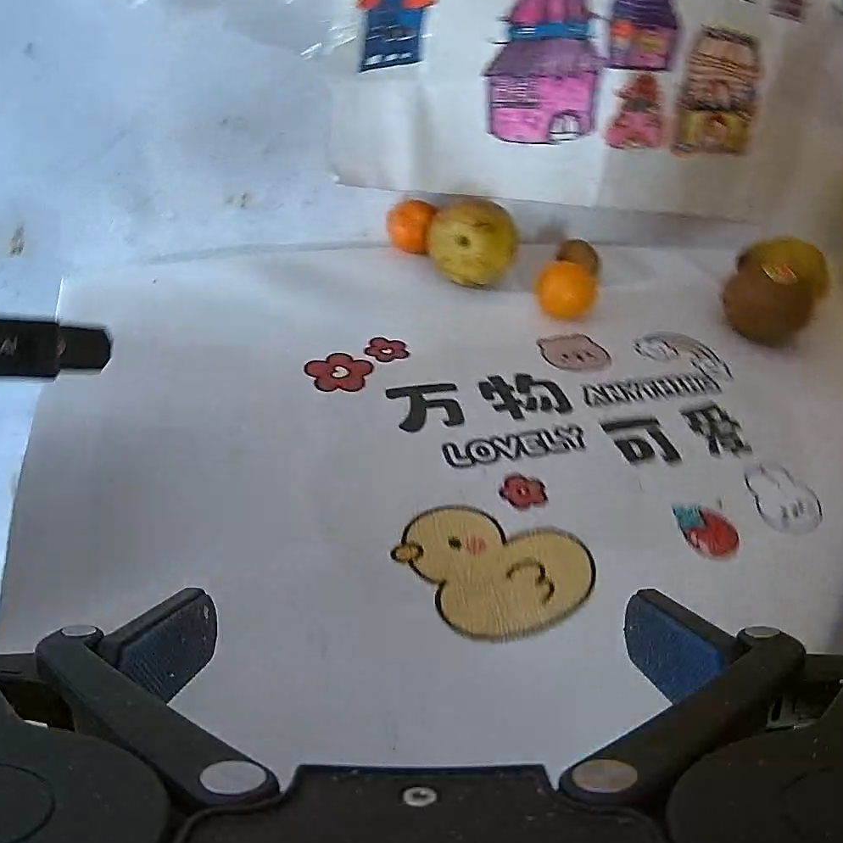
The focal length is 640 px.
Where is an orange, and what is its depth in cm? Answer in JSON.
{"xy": [566, 292], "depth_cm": 33.5}
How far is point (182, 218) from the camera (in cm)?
35.3
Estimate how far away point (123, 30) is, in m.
0.265
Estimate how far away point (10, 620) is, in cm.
18.0
